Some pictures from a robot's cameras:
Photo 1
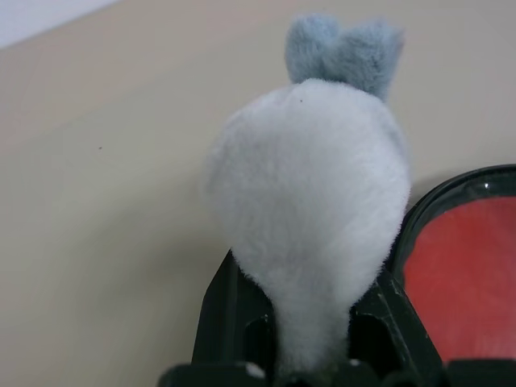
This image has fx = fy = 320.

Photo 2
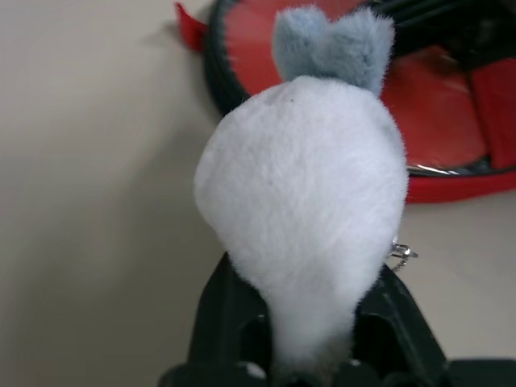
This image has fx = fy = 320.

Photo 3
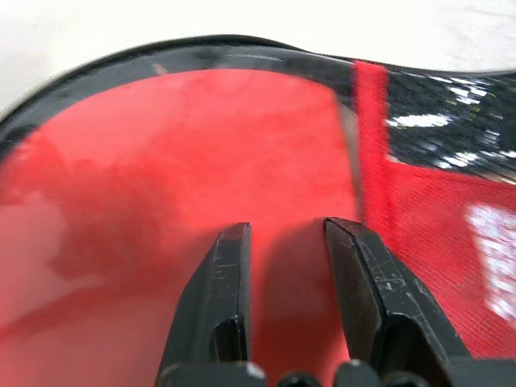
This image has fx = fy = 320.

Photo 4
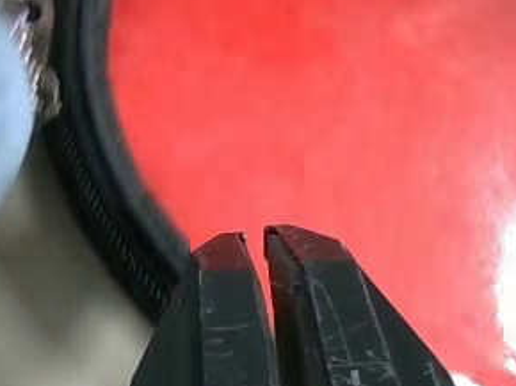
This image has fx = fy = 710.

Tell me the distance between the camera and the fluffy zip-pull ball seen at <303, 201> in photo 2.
5.8 centimetres
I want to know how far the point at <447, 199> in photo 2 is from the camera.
14.9 centimetres
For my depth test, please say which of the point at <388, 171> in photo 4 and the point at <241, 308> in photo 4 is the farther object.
the point at <388, 171> in photo 4
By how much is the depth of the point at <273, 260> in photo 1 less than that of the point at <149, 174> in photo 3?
5.6 centimetres
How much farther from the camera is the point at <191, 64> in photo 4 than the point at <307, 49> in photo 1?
6.3 centimetres
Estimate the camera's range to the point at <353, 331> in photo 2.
6.2 centimetres
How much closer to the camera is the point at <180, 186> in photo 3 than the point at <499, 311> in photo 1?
2.2 centimetres
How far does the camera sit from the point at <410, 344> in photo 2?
5.6 centimetres
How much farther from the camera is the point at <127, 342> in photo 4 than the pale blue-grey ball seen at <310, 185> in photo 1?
6.9 centimetres
